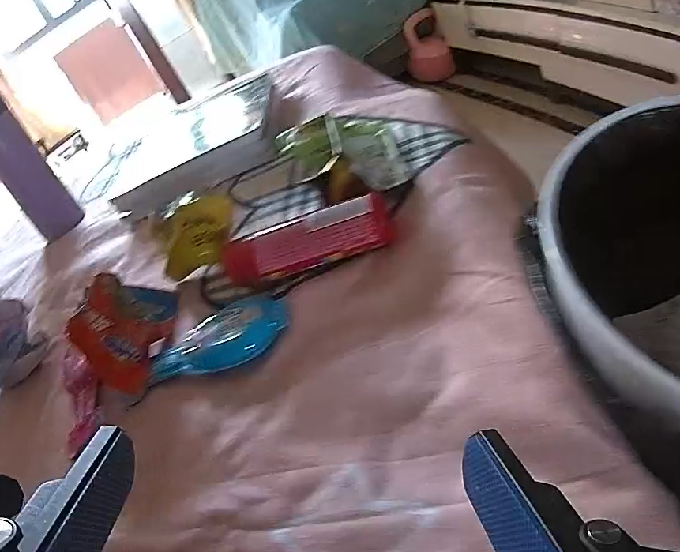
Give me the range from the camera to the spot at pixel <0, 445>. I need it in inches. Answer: 10.3
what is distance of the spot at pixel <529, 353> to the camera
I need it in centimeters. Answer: 16.5
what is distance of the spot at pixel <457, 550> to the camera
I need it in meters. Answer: 0.130
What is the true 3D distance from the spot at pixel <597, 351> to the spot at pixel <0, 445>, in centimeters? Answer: 35.1
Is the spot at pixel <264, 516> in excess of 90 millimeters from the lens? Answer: yes
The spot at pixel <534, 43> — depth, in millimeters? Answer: 1144
